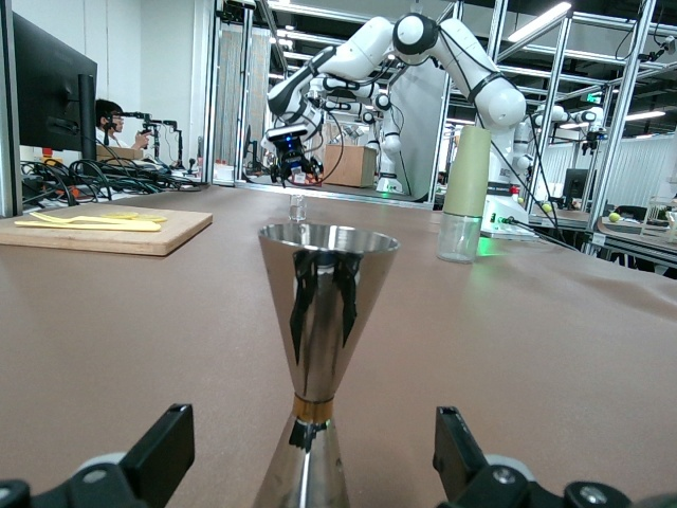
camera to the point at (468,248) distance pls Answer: 0.724 m
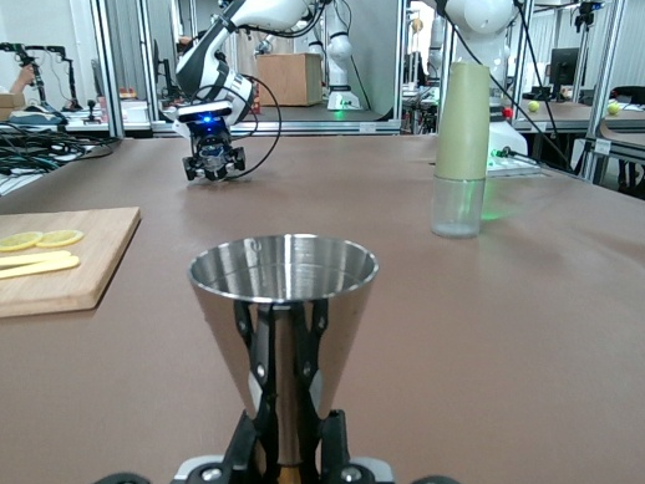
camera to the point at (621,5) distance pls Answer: 1.754 m
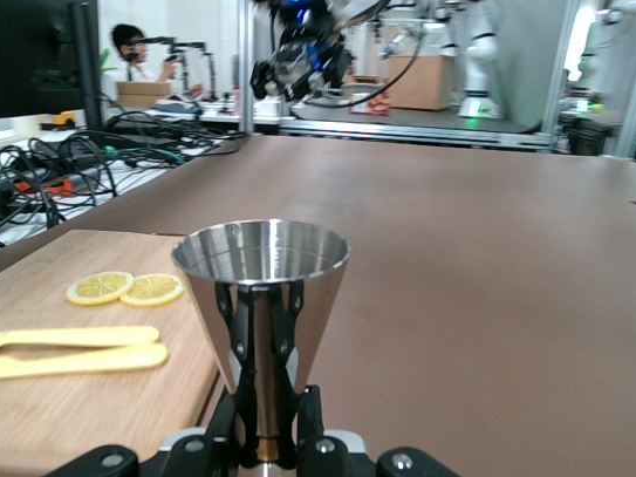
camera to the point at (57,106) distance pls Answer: 1.020 m
